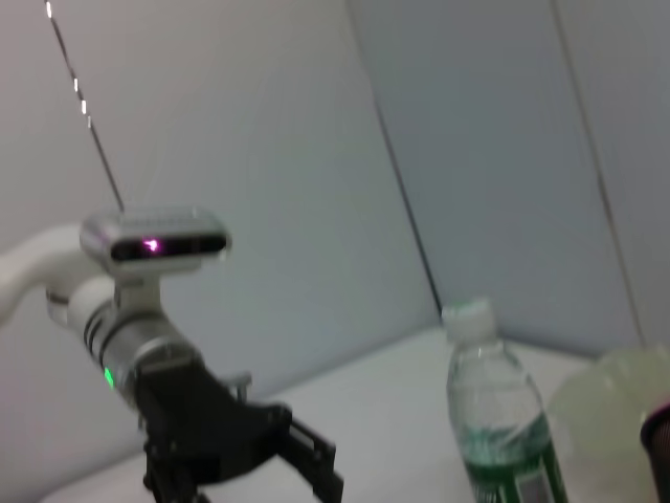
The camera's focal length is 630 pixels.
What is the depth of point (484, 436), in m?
0.39
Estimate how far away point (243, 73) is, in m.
0.88
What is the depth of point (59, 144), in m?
0.79
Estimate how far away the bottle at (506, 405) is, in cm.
40.2
